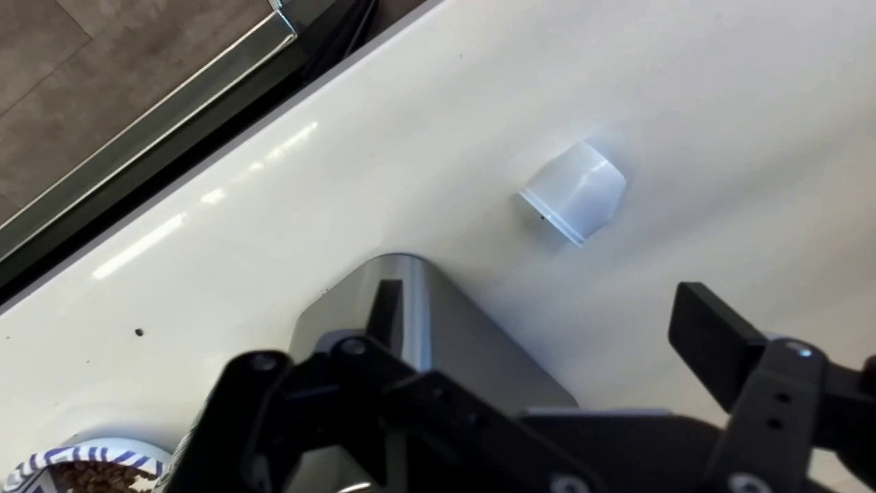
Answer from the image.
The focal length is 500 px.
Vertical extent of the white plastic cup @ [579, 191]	44 mm
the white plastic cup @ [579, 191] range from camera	285 mm
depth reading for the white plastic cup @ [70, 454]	367 mm
